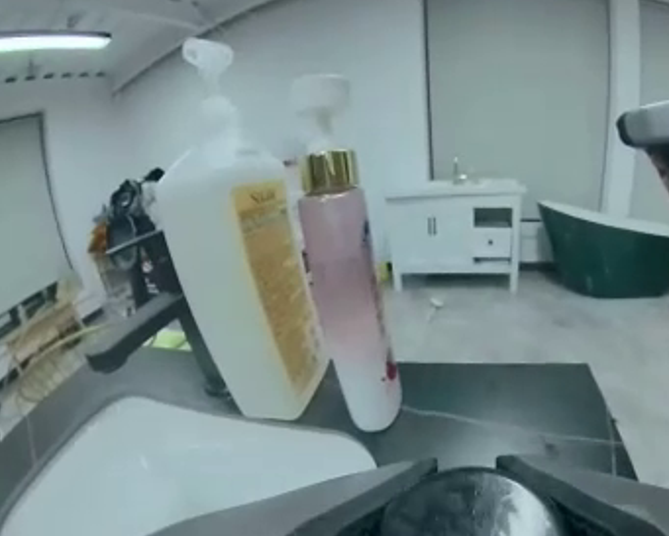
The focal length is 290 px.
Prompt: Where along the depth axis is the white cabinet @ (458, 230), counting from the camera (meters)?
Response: 2.110 meters or so.

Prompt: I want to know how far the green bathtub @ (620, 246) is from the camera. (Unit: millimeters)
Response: It's roughly 1280 millimeters from the lens.

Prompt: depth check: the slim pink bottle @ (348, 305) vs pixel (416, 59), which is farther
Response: The farther one is pixel (416, 59).

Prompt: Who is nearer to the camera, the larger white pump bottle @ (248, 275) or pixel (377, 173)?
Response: The larger white pump bottle @ (248, 275) sits closer.

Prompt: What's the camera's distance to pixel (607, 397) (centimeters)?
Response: It's roughly 79.1 centimeters from the lens.

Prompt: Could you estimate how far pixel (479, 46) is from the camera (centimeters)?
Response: 210.5 centimeters.

